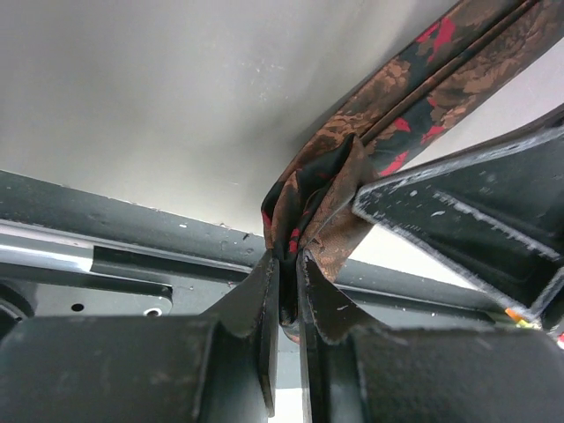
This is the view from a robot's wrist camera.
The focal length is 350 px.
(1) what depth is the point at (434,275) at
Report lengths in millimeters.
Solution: ~325 mm
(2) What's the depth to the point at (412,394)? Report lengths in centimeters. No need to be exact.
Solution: ~3 cm
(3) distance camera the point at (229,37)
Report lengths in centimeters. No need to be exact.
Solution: ~14 cm
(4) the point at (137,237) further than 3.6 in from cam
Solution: Yes
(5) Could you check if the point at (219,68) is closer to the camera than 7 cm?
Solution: No
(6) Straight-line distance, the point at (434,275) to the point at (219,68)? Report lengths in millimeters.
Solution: ~272 mm
